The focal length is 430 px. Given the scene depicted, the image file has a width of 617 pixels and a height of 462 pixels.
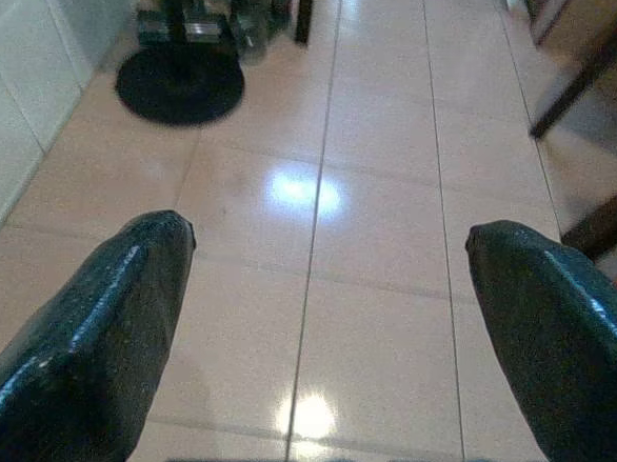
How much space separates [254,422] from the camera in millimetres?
717

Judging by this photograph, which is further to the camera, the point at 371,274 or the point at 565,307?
the point at 371,274

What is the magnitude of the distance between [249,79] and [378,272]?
0.626 meters

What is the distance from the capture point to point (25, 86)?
817mm

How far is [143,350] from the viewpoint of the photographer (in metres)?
0.072

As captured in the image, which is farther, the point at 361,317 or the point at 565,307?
the point at 361,317

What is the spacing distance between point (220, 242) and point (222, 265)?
5.3cm

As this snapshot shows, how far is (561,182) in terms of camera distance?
1.113 metres

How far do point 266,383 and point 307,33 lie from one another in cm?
98.1

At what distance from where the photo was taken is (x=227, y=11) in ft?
3.738

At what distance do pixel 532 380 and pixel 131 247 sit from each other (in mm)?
75

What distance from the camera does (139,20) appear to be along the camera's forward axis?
3.738ft

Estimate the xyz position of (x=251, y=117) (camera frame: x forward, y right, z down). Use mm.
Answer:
(1067, -143, -285)

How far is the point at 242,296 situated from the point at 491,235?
0.766 m

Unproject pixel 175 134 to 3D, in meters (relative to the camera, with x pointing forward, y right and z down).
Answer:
(1.000, -0.312, -0.227)

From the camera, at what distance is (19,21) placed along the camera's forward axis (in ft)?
2.514

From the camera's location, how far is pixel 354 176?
1.020 m

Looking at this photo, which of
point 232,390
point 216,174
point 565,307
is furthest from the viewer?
point 216,174

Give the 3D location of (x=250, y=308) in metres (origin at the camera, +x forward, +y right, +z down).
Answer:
(0.816, -0.111, 0.148)

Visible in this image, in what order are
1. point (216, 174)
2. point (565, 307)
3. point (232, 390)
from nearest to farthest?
point (565, 307)
point (232, 390)
point (216, 174)

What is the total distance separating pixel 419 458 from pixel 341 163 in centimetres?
63.7

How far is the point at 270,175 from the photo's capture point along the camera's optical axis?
984mm

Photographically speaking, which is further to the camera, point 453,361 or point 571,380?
point 453,361
